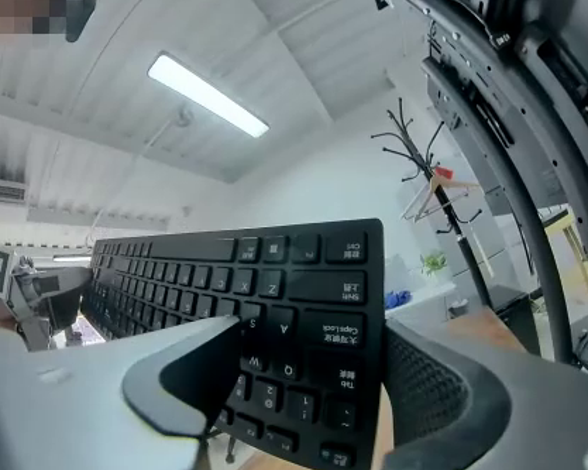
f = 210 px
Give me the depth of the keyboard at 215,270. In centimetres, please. Approximately 13.1 cm.
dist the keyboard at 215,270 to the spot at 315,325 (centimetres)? Approximately 7.0 cm.
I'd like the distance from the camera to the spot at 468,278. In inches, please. Approximately 44.6 in.
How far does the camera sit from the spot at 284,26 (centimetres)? Approximately 108.9 cm.
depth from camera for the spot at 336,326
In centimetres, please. Approximately 10.0 cm.
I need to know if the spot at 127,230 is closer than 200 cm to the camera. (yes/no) No.
